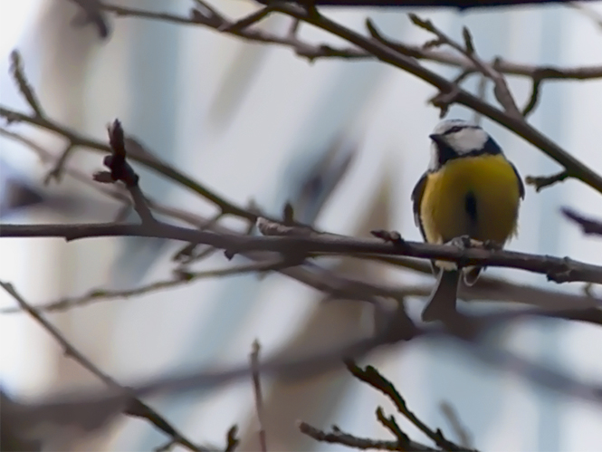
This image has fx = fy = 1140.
Tell me if the bird is wider than 4 inches. (Y/N)
N

Not the length, the width: how wide is the bare branch @ (23, 83), in inches? Digits only.
0.2

real length of the bird, in inches? Digits only.
4.8

Which of the thin twig @ (477, 62) and the bird is at the front, depth-wise?
thin twig

What depth would a depth sensor at the camera report for the bare branch @ (23, 83), in inches? Digits only.
21.5

Need the thin twig @ (477, 62)'s length. Answer in inches. Digits only.
3.0

